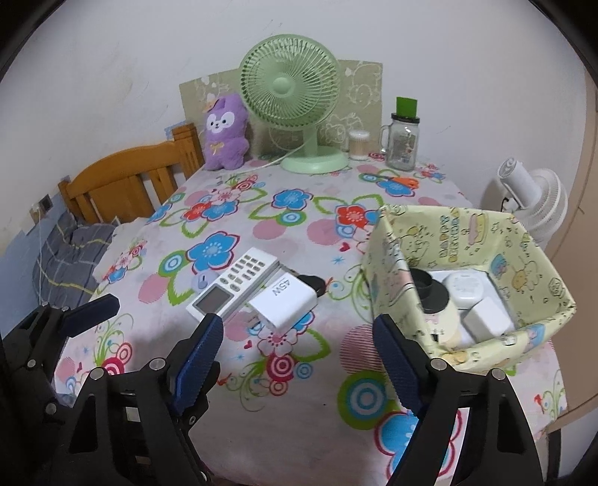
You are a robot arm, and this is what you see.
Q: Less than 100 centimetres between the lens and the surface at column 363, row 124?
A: Yep
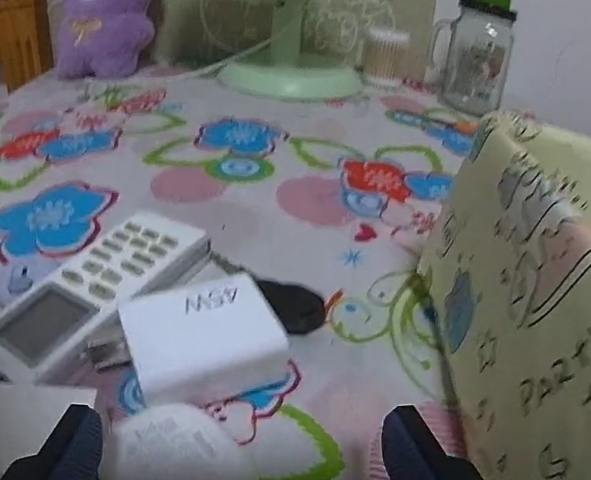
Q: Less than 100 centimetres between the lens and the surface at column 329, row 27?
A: Yep
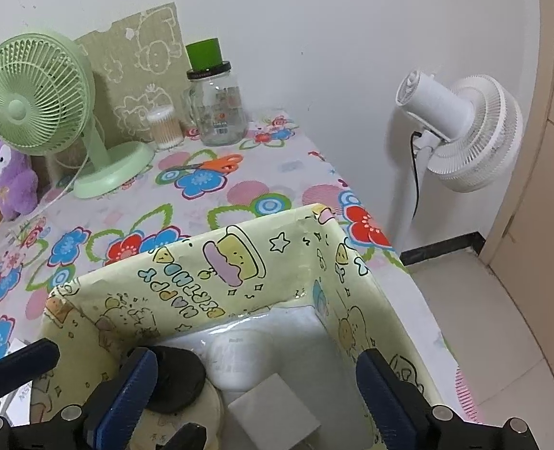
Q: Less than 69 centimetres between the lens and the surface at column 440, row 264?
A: Nope
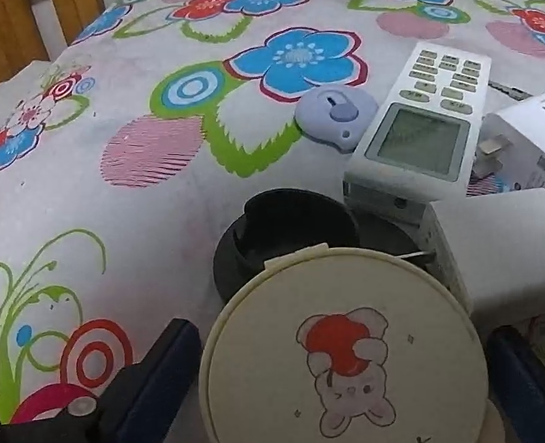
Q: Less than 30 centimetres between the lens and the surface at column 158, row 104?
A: Yep
